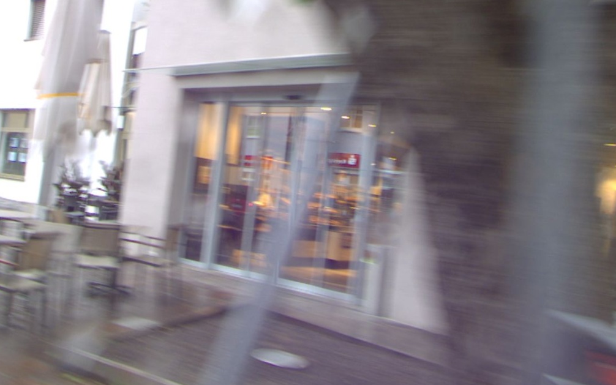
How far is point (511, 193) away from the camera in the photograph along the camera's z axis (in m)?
2.69

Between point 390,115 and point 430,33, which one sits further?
point 390,115

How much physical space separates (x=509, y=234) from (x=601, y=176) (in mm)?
423

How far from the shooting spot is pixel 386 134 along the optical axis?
2610 mm

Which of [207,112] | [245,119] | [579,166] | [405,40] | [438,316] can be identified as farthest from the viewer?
[245,119]

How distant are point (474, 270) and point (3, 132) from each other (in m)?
20.6

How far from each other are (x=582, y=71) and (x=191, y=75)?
7.85 meters

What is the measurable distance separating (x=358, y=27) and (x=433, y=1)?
27 centimetres

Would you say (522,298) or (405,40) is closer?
(405,40)

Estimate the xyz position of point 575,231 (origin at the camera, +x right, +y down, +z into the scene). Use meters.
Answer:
(0.85, 0.12, 2.09)

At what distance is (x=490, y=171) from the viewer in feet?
8.61

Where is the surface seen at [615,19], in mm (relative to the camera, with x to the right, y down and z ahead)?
(1253, -693, 2690)

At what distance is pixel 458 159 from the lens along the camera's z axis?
258cm

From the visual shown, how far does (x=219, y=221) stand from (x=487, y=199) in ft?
23.7

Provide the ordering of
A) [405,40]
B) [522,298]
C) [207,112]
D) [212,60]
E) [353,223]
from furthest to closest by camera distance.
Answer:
1. [207,112]
2. [212,60]
3. [353,223]
4. [522,298]
5. [405,40]

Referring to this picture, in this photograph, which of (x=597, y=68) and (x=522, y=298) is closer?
(x=597, y=68)

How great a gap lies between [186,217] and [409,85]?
7902 mm

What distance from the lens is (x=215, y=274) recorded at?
9.17 m

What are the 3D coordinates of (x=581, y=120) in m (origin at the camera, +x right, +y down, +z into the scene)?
(0.90, -0.23, 2.17)

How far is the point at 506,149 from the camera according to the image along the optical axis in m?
2.56

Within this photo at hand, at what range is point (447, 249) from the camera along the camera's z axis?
3073mm

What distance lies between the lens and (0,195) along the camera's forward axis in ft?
63.0

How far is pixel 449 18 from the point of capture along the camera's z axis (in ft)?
7.54
